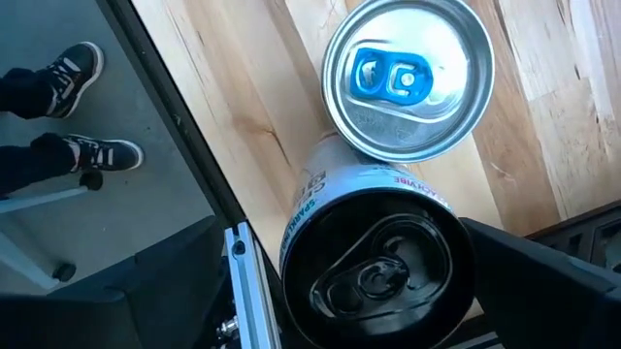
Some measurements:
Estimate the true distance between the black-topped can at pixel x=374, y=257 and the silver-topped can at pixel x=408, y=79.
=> 5.5 cm
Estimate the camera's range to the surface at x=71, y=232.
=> 114.3 cm
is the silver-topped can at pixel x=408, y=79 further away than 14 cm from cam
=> No
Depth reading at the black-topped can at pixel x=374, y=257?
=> 8.7 cm
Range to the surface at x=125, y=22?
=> 21.6 cm
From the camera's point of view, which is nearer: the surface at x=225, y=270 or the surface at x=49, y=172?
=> The surface at x=225, y=270
